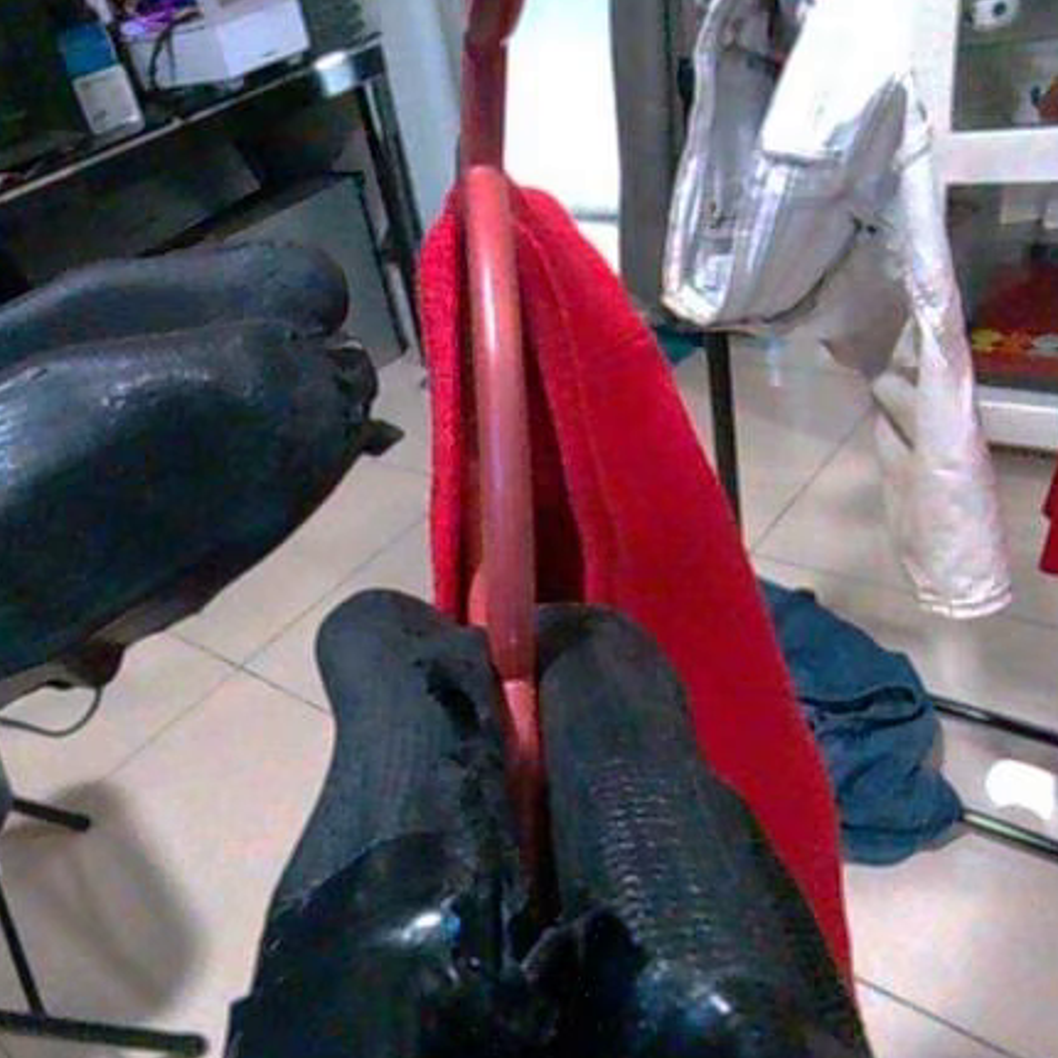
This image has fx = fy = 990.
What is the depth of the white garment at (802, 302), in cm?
77.0
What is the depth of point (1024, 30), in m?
1.198
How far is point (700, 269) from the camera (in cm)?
87.1
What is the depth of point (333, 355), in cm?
9.6
